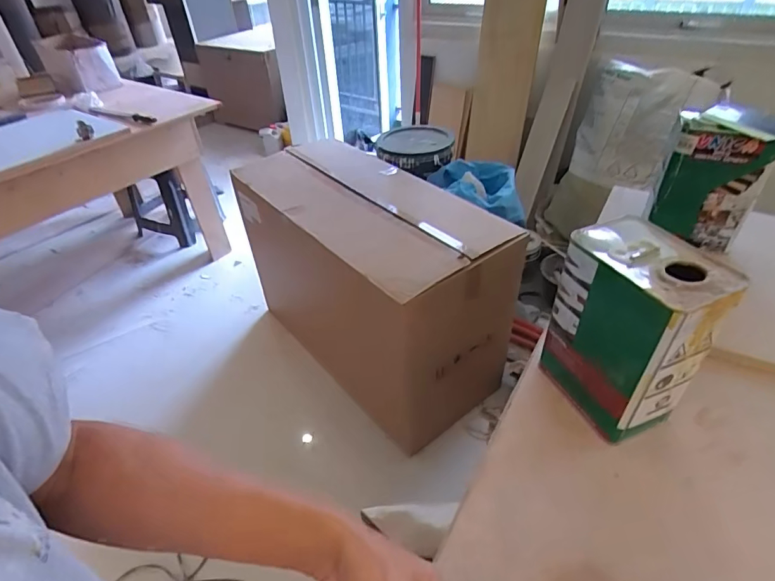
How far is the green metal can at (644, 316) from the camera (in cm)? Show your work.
Opposite edges: (706, 251), (597, 431)
True size ≈ 26.0 cm
Apparent size = √((706 − 597)² + (431 − 251)²) = 210 px
Focal length ≈ 450 px
Depth = focal length × true size / apparent size = 450 × 26.0 / 210 = 55.7 cm
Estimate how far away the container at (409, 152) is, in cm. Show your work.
Opposite edges: (374, 147), (453, 147)
True size ≈ 30.9 cm
Apparent size = 453 − 374 = 79 px
Depth = focal length × true size / apparent size = 450 × 30.9 / 79 = 176.0 cm
